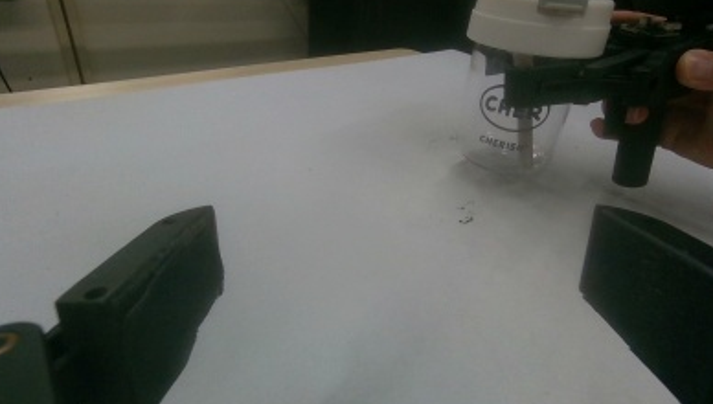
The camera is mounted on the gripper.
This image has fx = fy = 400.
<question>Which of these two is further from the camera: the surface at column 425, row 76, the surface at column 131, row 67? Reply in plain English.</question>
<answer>My answer is the surface at column 131, row 67.</answer>
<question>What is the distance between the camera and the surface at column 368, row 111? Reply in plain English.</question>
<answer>I'd say 40.0 centimetres.</answer>
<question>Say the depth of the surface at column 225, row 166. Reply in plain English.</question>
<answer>Looks like 28.2 centimetres.</answer>
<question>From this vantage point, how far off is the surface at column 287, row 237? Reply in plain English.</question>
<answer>It's 22.5 centimetres away.</answer>
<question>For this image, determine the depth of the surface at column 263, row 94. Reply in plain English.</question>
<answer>The camera is 40.5 centimetres from the surface at column 263, row 94.</answer>
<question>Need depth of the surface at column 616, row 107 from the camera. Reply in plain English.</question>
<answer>It's 24.5 centimetres away.</answer>
